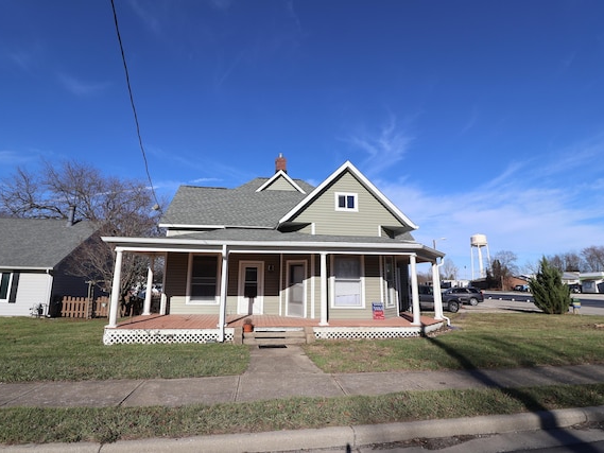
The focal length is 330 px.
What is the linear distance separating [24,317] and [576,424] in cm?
2034

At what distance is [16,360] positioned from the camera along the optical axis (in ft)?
23.1

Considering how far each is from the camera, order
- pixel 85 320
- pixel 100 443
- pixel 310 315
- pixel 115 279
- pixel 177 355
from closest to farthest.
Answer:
pixel 100 443 → pixel 177 355 → pixel 115 279 → pixel 310 315 → pixel 85 320

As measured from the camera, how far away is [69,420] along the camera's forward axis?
411 centimetres

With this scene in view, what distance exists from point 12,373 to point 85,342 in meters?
3.35

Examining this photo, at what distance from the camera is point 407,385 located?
19.4 ft

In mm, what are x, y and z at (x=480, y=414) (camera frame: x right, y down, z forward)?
(2492, 2634, 4704)

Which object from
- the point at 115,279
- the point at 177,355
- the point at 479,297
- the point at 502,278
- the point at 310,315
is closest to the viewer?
the point at 177,355

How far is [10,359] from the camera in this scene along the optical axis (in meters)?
7.17

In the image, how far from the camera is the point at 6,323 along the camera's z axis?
13.5 metres

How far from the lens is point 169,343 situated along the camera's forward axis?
954cm

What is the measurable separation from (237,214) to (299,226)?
3.42 meters

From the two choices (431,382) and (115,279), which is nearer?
(431,382)

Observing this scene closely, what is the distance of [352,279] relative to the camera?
12.6m

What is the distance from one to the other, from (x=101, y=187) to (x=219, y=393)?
28360mm

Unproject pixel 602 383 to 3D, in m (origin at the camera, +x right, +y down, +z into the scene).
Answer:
(5.40, 2.83, 6.11)

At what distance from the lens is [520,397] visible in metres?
5.37

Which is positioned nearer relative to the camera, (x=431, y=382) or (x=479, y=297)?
(x=431, y=382)

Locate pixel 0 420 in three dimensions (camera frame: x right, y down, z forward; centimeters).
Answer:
(-382, 246, 406)

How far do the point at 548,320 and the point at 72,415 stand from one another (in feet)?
63.6

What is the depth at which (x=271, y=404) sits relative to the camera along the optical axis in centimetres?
480

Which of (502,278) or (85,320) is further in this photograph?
(502,278)

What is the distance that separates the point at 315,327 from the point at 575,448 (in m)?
7.06
